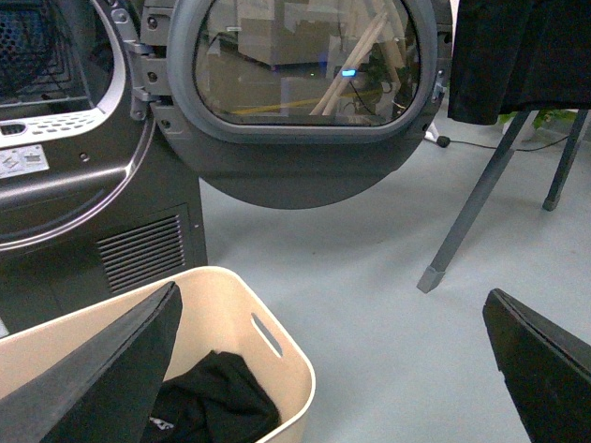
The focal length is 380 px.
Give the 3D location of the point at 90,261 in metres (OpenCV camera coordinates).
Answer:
(-0.383, 0.075, 0.692)

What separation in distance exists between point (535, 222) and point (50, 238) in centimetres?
137.6

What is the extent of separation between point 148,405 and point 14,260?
2.227 feet

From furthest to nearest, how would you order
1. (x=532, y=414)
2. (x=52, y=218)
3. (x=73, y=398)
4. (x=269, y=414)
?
(x=52, y=218) → (x=269, y=414) → (x=532, y=414) → (x=73, y=398)

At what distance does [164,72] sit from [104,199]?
0.252 metres

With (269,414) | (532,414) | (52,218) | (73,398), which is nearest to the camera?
(73,398)

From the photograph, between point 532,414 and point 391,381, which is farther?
point 391,381

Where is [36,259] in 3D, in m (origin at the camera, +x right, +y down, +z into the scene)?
(-0.440, 0.065, 0.626)

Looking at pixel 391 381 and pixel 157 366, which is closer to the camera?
pixel 157 366

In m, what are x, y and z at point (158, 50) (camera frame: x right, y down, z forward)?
(-0.200, -0.251, 0.548)

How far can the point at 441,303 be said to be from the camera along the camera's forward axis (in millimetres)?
856

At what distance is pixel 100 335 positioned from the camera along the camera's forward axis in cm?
7.3

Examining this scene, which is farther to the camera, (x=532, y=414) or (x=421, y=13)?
(x=421, y=13)

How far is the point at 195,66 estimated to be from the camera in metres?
0.550

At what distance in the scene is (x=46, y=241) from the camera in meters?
0.620

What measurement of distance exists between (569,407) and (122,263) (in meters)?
0.768

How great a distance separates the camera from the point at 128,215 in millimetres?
691

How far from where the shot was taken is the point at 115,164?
0.643 metres

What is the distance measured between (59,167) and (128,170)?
0.105 metres

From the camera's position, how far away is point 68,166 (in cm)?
60.6

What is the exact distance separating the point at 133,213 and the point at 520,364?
0.705 metres

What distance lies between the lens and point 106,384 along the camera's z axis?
0.066 metres

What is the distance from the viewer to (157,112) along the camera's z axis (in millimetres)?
605
